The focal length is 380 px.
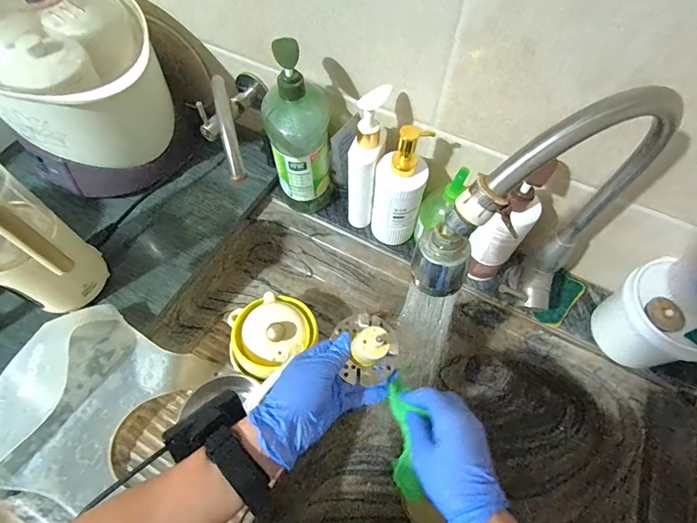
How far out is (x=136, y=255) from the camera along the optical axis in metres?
0.62

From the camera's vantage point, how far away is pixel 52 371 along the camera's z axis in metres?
0.49

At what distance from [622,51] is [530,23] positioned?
0.09 meters

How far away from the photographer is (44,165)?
2.070ft

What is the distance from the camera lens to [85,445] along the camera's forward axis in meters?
0.50

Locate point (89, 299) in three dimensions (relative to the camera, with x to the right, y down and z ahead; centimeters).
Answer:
(-37.9, 5.6, 57.2)

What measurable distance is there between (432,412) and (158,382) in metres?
0.39

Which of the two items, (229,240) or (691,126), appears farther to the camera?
(229,240)

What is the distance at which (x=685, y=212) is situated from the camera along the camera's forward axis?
1.474 feet

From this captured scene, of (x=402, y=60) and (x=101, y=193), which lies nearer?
(x=402, y=60)

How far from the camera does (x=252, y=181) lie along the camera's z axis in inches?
28.54

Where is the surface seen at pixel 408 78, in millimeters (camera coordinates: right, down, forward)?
(80, -241, 506)

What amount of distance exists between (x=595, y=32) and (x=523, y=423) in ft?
2.05

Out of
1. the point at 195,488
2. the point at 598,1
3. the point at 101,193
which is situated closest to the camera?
the point at 195,488

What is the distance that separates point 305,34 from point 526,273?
0.46m

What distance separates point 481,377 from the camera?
72.1 centimetres

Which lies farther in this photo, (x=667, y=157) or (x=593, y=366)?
(x=593, y=366)

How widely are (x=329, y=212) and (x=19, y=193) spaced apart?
16.05 inches

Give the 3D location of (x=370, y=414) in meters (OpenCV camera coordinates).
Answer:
(0.042, 0.282, 0.703)

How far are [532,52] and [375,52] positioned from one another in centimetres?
19.3

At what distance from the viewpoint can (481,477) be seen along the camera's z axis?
302 mm

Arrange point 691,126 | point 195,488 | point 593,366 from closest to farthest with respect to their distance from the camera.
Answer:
1. point 195,488
2. point 691,126
3. point 593,366

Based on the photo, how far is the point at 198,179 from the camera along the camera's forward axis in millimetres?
709
